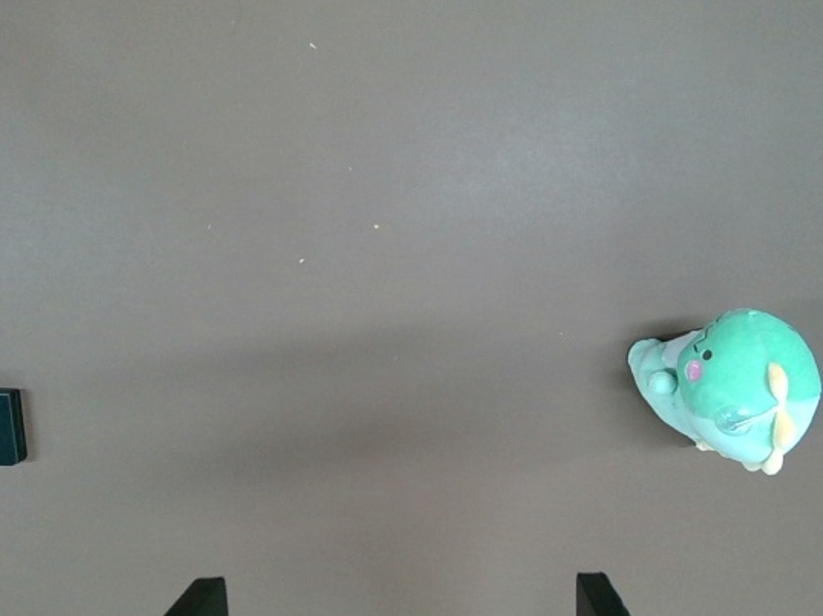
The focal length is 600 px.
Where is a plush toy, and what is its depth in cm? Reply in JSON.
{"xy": [733, 383], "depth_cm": 44.9}
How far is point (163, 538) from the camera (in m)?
0.672
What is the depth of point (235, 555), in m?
0.675
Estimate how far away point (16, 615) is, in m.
0.697
